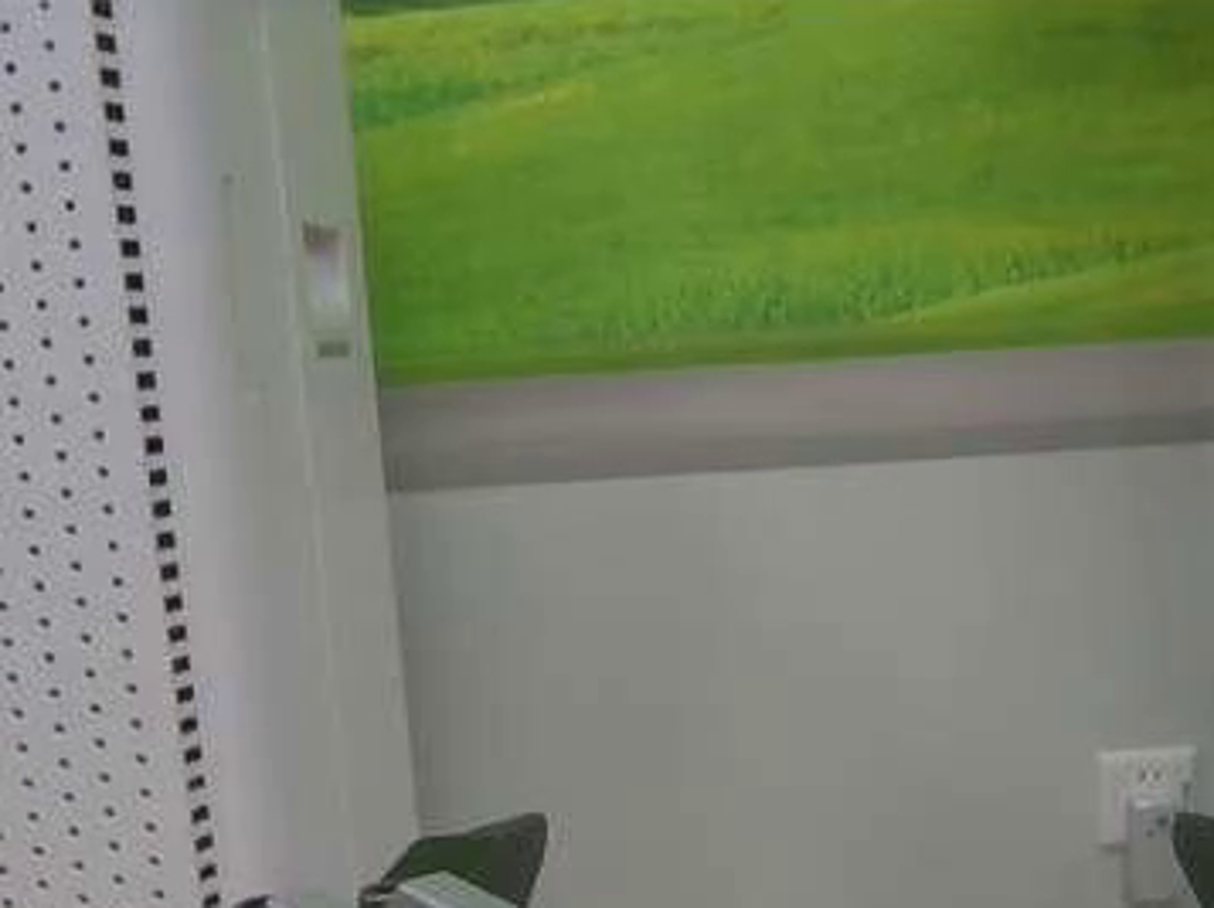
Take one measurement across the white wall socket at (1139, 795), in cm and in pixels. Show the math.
Physical span ~ 7.5 cm
Endpoints: (1100, 795), (1188, 795)
Apparent span = 1188 - 1100 = 88 px
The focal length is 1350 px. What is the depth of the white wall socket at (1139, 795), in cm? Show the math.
Distance = focal length * physical span / apparent span = 1350 * 7.5 / 88 = 115.1 cm
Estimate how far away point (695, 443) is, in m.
1.085
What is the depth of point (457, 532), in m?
1.087
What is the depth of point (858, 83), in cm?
104.4
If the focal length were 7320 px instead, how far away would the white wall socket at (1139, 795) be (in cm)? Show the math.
Distance = focal length * physical span / apparent span = 7320 * 7.5 / 88 = 623.9 cm
